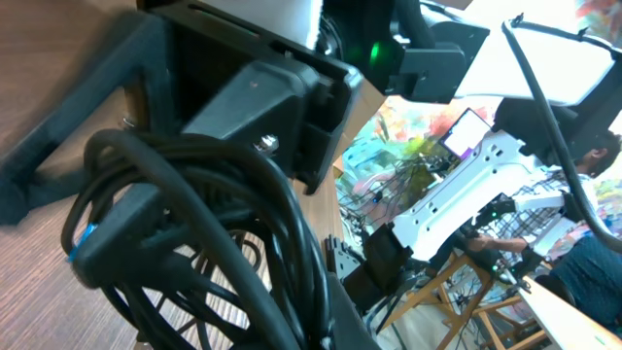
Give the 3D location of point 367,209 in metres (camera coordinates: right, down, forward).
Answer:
(0.528, 0.315, 2.967)

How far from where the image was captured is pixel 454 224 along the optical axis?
0.420 meters

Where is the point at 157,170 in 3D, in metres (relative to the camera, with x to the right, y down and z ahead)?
(-0.035, -0.001, 0.071)

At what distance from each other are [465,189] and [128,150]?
0.401m

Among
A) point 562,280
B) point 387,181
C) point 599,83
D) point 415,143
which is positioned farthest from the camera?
point 387,181

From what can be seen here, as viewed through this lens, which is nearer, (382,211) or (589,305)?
(589,305)

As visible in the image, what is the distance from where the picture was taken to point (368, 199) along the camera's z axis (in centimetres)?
292.6

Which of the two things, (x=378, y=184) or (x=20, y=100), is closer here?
(x=20, y=100)

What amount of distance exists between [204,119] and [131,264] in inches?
1.78

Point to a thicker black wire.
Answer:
[540,92]

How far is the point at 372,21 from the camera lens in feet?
0.650

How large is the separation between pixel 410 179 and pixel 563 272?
4.033 feet

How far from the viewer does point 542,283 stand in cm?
215.7

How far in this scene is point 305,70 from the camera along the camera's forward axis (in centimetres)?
10.8

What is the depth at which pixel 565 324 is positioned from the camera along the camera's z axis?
1.438 meters

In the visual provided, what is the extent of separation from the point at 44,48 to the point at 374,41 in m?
0.607

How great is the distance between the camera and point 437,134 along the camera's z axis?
2579mm

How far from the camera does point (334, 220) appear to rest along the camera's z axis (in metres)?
0.750
